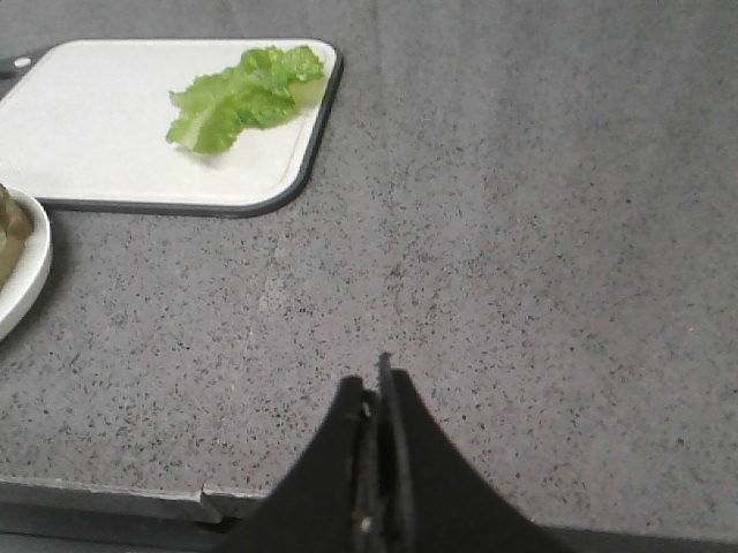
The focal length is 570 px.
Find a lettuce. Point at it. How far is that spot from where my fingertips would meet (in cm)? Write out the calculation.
Where the fingertips would meet: pixel (379, 418), depth ≈ 11.7 cm
Lettuce: pixel (251, 95), depth ≈ 46.9 cm
Ahead = object depth - fingertip depth = 46.9 - 11.7 = 35.2 cm
Right of the fingertips ≈ -9.6 cm
Down from the fingertips ≈ -17.0 cm
Total distance = √(ahead² + right² + down²) = √(35.2² + (-9.6)² + (-17.0)²) = 40.3 cm
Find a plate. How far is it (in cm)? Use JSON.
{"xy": [24, 285], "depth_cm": 36.4}
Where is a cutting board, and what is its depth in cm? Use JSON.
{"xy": [88, 114], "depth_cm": 49.7}
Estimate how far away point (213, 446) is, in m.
0.298
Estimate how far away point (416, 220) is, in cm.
39.1
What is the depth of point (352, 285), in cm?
35.9
